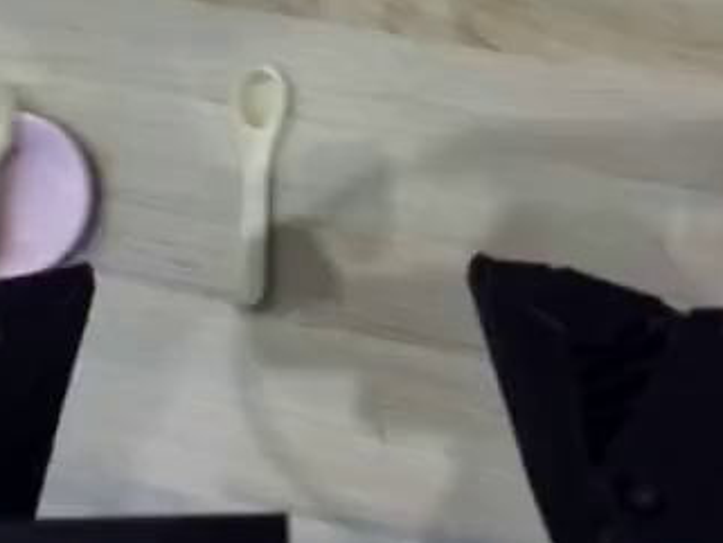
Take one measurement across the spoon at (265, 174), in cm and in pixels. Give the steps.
Physical span ≈ 11.1 cm
Edges: (265, 66), (265, 305)
Span in pixels = 305 − 66 = 239 px
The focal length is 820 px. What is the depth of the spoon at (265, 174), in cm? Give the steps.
Distance from the camera = focal length × physical span ÷ span in pixels = 820 × 11.1 ÷ 239 = 38.1 cm
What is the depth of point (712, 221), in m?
0.353
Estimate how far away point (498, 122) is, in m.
0.366
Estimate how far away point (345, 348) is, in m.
0.377
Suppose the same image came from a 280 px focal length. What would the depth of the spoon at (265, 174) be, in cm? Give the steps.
Distance from the camera = focal length × physical span ÷ span in pixels = 280 × 11.1 ÷ 239 = 13.0 cm
